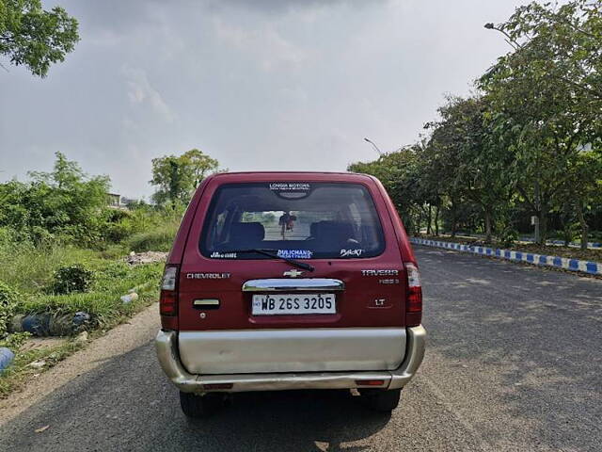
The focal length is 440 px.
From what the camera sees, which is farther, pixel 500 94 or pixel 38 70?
pixel 38 70

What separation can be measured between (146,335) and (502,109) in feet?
39.3

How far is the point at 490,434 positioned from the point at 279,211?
6.66 feet

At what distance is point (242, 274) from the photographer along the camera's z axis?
2662 millimetres

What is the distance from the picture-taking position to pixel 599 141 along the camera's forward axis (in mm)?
14445

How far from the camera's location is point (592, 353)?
4.64 m

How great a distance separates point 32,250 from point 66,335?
7819mm

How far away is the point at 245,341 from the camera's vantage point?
2.61m

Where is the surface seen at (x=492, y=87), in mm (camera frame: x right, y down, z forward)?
(5394, -3910, 12492)

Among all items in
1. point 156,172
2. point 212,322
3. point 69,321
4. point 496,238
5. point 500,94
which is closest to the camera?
point 212,322

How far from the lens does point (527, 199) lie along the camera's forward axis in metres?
18.7

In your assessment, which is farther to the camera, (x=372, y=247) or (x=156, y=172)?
(x=156, y=172)

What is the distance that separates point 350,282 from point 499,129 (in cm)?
1246

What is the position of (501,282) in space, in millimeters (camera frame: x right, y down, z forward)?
(4474, 1268, 9875)

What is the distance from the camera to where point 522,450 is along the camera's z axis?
2.71m

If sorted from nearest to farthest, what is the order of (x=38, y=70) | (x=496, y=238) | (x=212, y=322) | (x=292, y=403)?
(x=212, y=322) < (x=292, y=403) < (x=38, y=70) < (x=496, y=238)

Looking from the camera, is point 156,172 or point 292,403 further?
point 156,172

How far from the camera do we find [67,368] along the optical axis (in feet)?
14.6

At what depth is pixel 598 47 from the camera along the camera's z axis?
33.3 ft

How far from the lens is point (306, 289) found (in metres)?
2.68

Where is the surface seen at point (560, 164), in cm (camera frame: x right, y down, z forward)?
(759, -180, 1298)

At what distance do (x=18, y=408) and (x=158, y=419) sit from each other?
4.21 feet

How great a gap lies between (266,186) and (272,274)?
680 mm
